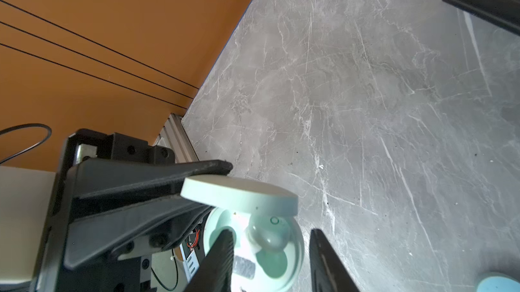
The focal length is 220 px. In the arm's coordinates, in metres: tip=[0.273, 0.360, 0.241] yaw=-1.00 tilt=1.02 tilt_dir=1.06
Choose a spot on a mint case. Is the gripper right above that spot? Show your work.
Mint case: at (270, 264)
Where the gripper would land: (285, 236)
Offset right in the picture ≈ -0.009 m
Offset up in the picture ≈ -0.012 m
Picture right, in the arm's axes = (cos(yaw), sin(yaw)) = (cos(-1.00), sin(-1.00)) = (0.540, -0.841)
Picture up, in the arm's axes = (-sin(yaw), cos(yaw)) = (0.841, 0.540)
Move = offset right × picture right + offset up × picture up = -0.009 × (0.540, -0.841) + (-0.012) × (0.841, 0.540) = (-0.015, 0.001) m
Goal = tip + move = (0.273, 0.360) + (-0.015, 0.001) = (0.258, 0.361) m
Length of the move = √((-0.015)² + 0.001²) = 0.015 m
Lined up (within 0.02 m)? 0.015 < 0.02, so yes
